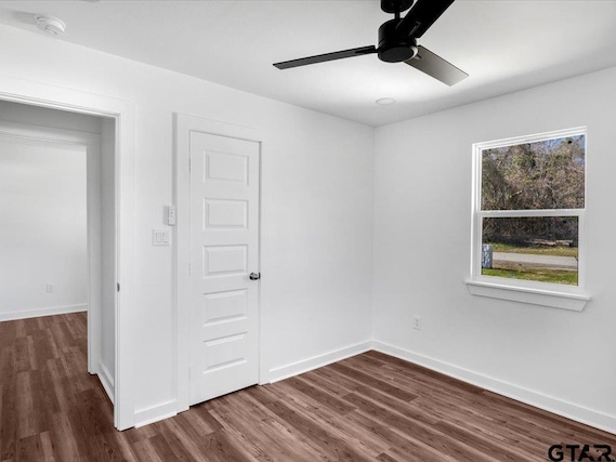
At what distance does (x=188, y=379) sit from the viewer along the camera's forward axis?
268cm

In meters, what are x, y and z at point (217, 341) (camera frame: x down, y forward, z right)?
(0.87, 2.86, -0.72)

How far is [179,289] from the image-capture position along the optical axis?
2.61 metres

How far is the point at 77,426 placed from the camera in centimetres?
242

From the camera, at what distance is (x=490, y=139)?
313cm

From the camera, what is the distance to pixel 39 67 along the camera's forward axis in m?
2.03

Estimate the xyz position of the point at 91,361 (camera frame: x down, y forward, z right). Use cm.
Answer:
(120, 327, -199)

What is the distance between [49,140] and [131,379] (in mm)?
2086

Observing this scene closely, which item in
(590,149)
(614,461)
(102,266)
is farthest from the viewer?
(102,266)

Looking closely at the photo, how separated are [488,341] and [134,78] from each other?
3408mm

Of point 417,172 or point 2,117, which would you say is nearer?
point 2,117

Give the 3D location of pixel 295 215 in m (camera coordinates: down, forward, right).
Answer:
(-0.14, 3.34, -0.12)

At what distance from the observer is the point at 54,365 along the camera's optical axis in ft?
11.3

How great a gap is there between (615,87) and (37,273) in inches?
267

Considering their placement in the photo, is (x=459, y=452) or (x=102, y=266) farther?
(x=102, y=266)

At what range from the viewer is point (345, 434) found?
243 centimetres

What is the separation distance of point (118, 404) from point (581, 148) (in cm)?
373

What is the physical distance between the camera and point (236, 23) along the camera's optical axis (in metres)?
1.94

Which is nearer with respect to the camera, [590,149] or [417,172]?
[590,149]

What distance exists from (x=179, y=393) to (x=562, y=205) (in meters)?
3.18

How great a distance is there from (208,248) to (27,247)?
4.03m

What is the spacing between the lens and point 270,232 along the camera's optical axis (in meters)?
3.15

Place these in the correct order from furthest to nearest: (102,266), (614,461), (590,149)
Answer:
1. (102,266)
2. (590,149)
3. (614,461)
